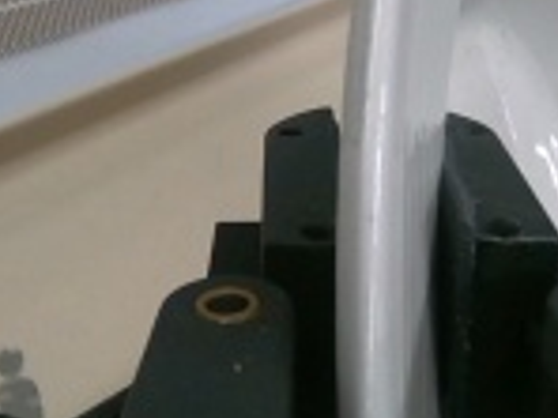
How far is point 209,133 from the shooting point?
0.225 m

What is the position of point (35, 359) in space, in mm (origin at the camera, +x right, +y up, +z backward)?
(-47, -29, -162)

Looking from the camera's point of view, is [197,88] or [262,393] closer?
[262,393]

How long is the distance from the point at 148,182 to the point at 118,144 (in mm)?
12

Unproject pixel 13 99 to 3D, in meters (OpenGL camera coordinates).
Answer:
(-0.064, 0.027, -0.198)

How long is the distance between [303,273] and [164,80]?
0.482 ft

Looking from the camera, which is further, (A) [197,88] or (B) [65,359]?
(A) [197,88]

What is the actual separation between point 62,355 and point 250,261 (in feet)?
0.286

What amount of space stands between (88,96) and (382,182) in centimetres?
13.2

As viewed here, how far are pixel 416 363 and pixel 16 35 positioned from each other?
163mm

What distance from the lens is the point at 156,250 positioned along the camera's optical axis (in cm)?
19.3

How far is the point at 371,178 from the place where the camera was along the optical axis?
0.076m

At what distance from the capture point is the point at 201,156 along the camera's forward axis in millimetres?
219

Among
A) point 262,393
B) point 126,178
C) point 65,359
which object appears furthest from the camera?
point 126,178

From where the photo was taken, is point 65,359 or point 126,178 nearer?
point 65,359

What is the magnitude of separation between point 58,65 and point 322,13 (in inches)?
4.23

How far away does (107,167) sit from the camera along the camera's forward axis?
7.78 inches

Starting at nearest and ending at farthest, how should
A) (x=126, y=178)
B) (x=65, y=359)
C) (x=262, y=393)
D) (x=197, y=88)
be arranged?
(x=262, y=393)
(x=65, y=359)
(x=126, y=178)
(x=197, y=88)

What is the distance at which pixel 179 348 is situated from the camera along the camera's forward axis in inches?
2.76

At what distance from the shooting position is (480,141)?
0.099 metres

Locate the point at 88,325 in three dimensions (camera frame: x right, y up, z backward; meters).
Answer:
(-0.040, -0.024, -0.172)

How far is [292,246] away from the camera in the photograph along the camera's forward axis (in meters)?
0.081

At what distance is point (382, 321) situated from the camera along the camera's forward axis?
0.247ft
